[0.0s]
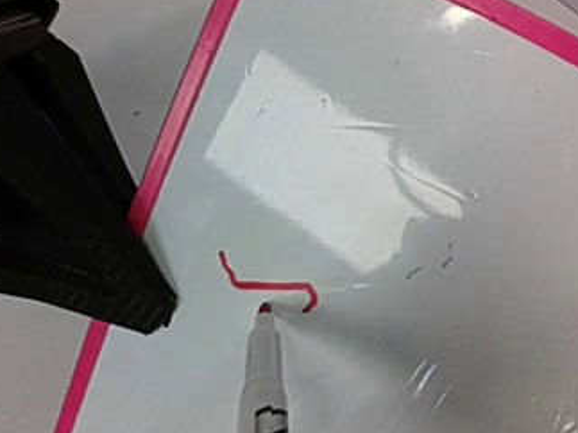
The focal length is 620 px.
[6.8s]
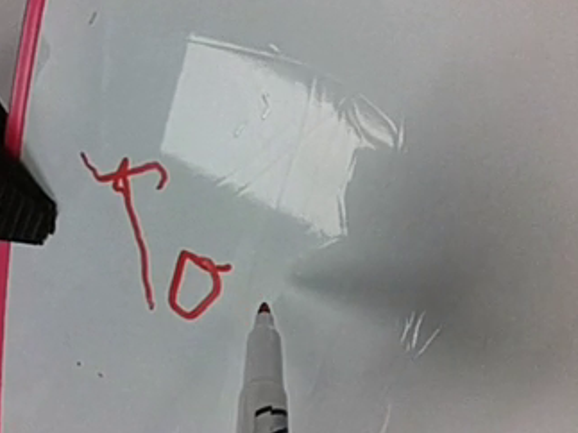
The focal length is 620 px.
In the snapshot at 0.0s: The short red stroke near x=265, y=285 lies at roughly 16.6 cm from the camera.
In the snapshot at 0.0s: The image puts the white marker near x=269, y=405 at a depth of 11.9 cm.
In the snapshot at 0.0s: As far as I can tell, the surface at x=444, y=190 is 14.9 cm from the camera.
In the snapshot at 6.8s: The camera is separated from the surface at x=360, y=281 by 17.5 cm.
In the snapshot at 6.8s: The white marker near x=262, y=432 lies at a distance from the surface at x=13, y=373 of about 14.5 cm.
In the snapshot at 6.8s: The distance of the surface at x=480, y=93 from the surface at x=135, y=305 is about 12.3 cm.
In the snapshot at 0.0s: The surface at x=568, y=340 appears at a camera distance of 14.6 cm.
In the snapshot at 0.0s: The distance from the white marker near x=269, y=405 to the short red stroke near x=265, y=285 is 5.1 cm.
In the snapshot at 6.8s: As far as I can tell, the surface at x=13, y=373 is 21.3 cm from the camera.
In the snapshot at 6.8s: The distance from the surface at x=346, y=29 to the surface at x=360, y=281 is 7.1 cm.
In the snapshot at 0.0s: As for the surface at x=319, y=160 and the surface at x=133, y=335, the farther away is the surface at x=133, y=335.
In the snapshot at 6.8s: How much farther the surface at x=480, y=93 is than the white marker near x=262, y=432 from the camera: 4.8 cm.
